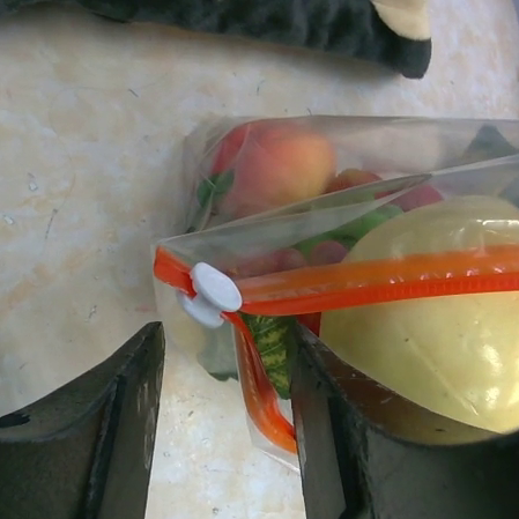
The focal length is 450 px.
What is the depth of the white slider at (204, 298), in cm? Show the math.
Physical size ≈ 1.4 cm
Edge pixels: (189, 314), (228, 276)
Size in pixels = sqrt((228 - 189)^2 + (314 - 276)^2) = 54 px
Depth = focal length * physical size / size in pixels = 450 * 1.4 / 54 = 11.7 cm
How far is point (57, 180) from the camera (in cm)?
26.5
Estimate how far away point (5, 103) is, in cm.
25.5
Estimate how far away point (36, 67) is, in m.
0.27
